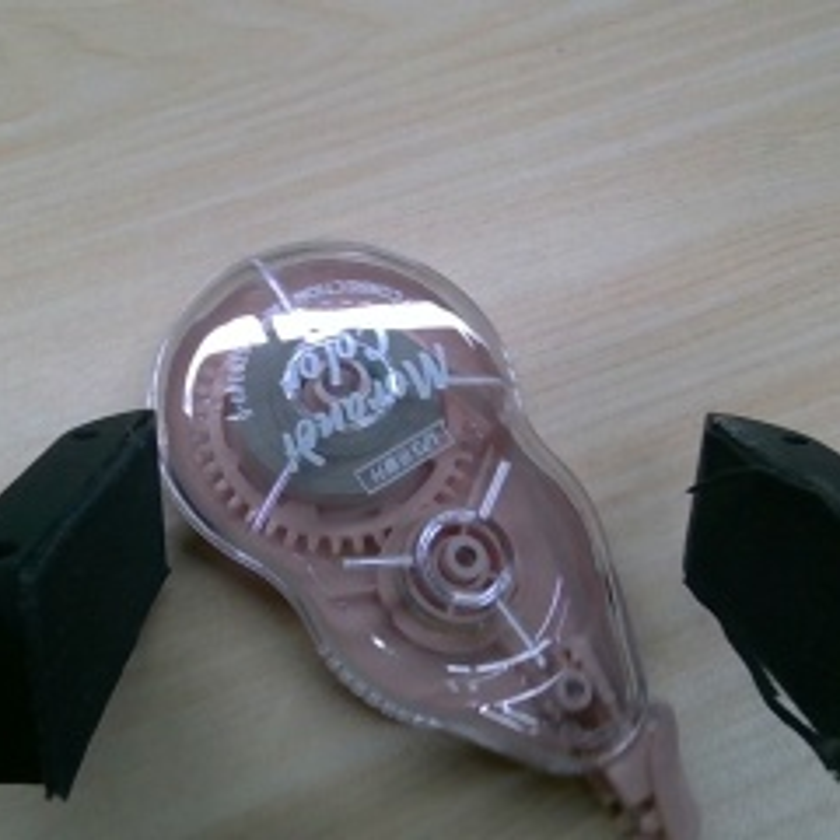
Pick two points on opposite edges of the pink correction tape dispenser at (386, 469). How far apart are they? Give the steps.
Actual size ≈ 9.2 cm
Edge pixels: (210, 285), (684, 781)
Size in pixels = sqrt((684 - 210)^2 + (781 - 285)^2) = 686 px
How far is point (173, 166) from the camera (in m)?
0.139
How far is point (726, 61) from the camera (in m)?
0.166
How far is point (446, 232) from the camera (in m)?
0.138
